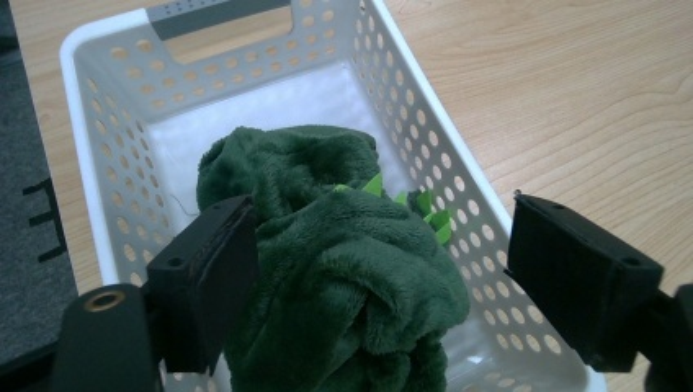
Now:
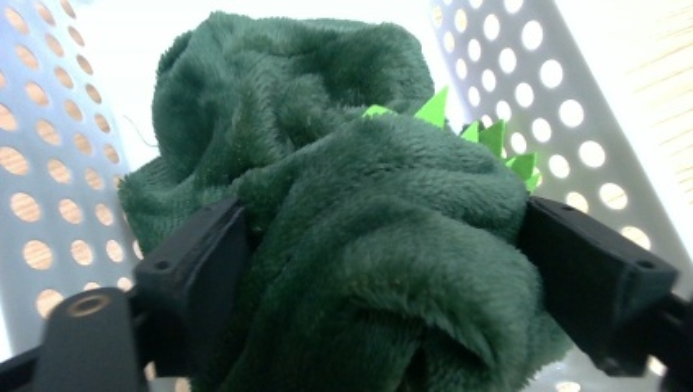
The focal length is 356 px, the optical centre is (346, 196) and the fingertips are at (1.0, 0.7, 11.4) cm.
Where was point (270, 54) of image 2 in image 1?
[275, 153]
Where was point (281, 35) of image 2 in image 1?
[282, 141]
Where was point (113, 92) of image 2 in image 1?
[165, 179]
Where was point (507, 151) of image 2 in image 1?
[436, 207]
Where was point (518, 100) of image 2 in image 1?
[435, 175]
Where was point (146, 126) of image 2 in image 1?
[186, 202]
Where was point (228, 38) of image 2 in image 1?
[248, 144]
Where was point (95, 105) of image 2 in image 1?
[155, 188]
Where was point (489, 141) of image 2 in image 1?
[422, 201]
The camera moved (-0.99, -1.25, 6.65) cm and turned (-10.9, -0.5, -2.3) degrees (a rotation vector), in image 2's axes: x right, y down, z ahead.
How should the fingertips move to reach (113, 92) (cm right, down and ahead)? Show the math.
Same point in image 1: (165, 179)
Lens distortion: small
With the camera's turn undone = (165, 179) rotated by (10.9, 0.5, 2.3) degrees = (166, 102)
Disparity in x = 166 − 113 = 53 px
Pixels from centre = 166 − 346 = -180 px
Depth = (focal length × move right − pixels from centre × move ahead) / disparity = (356 × (-0.99) − (-180) × 6.65) / 53 = (-352.44 − (-1197)) / 53 = 844.56 / 53 = 15.9 cm
Right of the camera = (x − centre x) × depth / focal length = (113 − 346) × 15.9 / 356 = -10.4 cm
Down from the camera = (y − centre y) × depth / focal length = (92 − 196) × 15.9 / 356 = -4.6 cm
From the fingertips = (right, down, depth) − fingertips = (-10.4, -4.6, 15.9) − (1.0, 0.7, 11.4) = (-11.4, -5.3, 4.5) cm
Would the fingertips close on that exact spot? no
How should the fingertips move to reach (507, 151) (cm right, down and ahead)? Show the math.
Same point in image 1: (436, 207)
Lens distortion: small
With the camera's turn undone = (436, 207) rotated by (10.9, 0.5, 2.3) degrees = (441, 143)
Disparity in x = 441 − 507 = -66 px
Pixels from centre = 441 − 346 = 95 px
Depth = (focal length × move right − pixels from centre × move ahead) / disparity = (356 × (-0.99) − 95 × 6.65) / (-66) = (-352.44 − 631.75) / (-66) = -984.19 / (-66) = 14.9 cm
Right of the camera = (x − centre x) × depth / focal length = (507 − 346) × 14.9 / 356 = 6.7 cm
Down from the camera = (y − centre y) × depth / focal length = (151 − 196) × 14.9 / 356 = -1.9 cm
From the fingertips = (right, down, depth) − fingertips = (6.7, -1.9, 14.9) − (1.0, 0.7, 11.4) = (5.7, -2.6, 3.5) cm
Would the fingertips close on that exact spot? no
